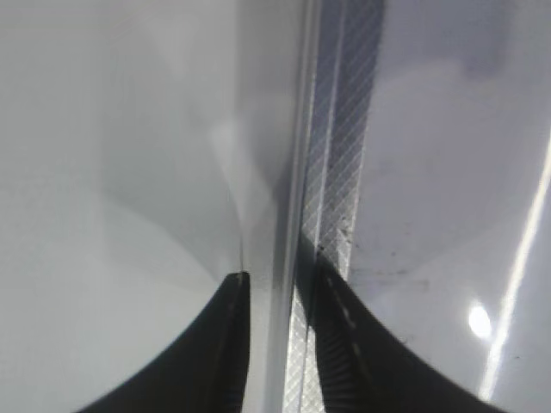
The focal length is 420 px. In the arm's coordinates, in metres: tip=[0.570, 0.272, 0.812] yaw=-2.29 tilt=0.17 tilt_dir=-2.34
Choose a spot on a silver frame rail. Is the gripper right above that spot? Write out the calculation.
Silver frame rail: pixel (299, 172)
Going straight down, the gripper lands at: (279, 297)
Offset right in the picture ≈ 0.005 m
Offset up in the picture ≈ 0.039 m
Picture right, in the arm's axes = (cos(yaw), sin(yaw)) = (cos(-2.29), sin(-2.29)) = (-0.659, -0.752)
Picture up, in the arm's axes = (-sin(yaw), cos(yaw)) = (0.752, -0.659)
Move = offset right * picture right + offset up * picture up = 0.005 * (-0.659, -0.752) + 0.039 * (0.752, -0.659) = (0.026, -0.029) m
New position = tip + move = (0.570, 0.272) + (0.026, -0.029) = (0.596, 0.243) m
Length of the move = sqrt(0.026^2 + (-0.029)^2) = 0.039 m
Lined up (within 0.02 m)? 0.039 >= 0.02, so no
